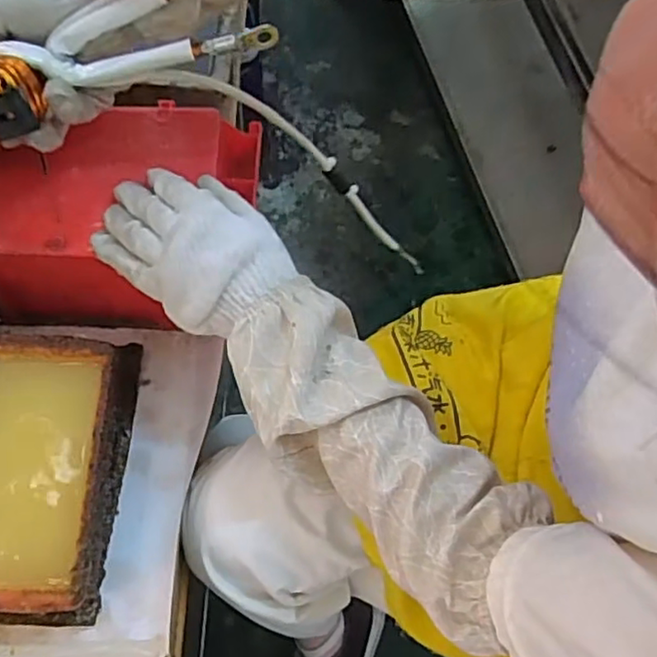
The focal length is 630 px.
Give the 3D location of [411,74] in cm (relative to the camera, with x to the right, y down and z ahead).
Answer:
(21.0, -64.5, 174.2)

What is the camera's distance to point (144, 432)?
0.528 meters

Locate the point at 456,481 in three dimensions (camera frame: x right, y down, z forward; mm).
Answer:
(74, 91, 367)

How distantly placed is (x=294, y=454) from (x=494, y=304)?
24.4 cm

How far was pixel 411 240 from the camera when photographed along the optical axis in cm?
155.8

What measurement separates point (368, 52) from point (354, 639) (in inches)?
57.63

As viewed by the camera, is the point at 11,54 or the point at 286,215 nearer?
the point at 11,54

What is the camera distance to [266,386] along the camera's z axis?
15.22 inches

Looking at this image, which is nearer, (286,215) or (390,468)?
(390,468)

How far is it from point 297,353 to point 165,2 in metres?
0.239

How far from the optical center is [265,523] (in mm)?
448

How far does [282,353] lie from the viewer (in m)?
0.387

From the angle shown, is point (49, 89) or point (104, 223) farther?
point (104, 223)

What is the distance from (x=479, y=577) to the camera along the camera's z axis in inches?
13.06

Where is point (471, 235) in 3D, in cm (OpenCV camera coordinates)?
(33.5, -21.1, 155.6)

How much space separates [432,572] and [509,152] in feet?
4.269

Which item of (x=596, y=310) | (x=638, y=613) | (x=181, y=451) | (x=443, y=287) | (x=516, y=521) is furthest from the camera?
(x=443, y=287)

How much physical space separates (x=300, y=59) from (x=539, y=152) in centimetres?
64.7

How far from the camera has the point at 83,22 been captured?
1.395ft

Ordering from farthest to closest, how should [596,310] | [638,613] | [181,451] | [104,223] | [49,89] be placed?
1. [181,451]
2. [104,223]
3. [49,89]
4. [596,310]
5. [638,613]

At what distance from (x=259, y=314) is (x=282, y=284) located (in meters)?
0.026

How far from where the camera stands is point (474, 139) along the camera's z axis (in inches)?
58.18

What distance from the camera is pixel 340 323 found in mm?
418
